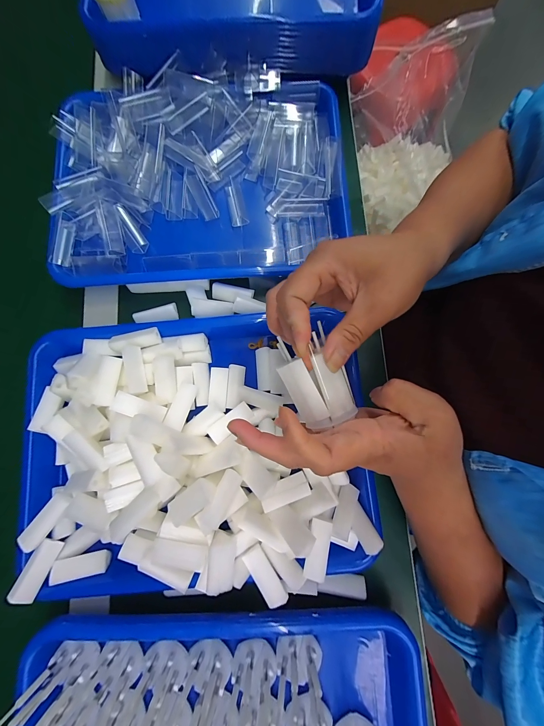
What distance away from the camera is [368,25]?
0.302m

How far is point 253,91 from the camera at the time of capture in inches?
12.97

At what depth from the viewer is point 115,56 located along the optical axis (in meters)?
0.321

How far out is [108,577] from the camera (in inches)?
9.96

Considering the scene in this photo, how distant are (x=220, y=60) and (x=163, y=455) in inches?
17.12

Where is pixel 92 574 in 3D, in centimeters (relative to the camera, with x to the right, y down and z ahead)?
(-16.5, 19.5, 25.3)

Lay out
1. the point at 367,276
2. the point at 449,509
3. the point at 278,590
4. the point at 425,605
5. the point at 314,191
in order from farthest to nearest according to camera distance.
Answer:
the point at 314,191, the point at 425,605, the point at 278,590, the point at 449,509, the point at 367,276

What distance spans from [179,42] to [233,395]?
0.399 meters

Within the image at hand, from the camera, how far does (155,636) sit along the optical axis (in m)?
0.232

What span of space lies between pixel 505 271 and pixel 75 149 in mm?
447

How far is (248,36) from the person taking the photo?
0.299 m

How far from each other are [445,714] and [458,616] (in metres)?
0.746

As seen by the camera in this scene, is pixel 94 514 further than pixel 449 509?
Yes

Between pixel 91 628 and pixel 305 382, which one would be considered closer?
pixel 305 382

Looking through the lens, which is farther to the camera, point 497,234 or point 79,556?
point 79,556

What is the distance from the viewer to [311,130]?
0.321 m

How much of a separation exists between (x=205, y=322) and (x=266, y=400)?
4.09 inches

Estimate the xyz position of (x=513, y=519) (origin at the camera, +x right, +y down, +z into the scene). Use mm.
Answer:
(147, 95, 167)

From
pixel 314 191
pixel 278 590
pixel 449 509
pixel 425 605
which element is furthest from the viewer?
pixel 314 191

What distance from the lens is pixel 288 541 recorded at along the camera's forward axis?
22.7cm

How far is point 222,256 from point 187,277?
5.3 centimetres

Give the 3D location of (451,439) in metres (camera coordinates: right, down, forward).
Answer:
(0.107, 0.046, 0.163)

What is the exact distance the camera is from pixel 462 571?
8.64 inches
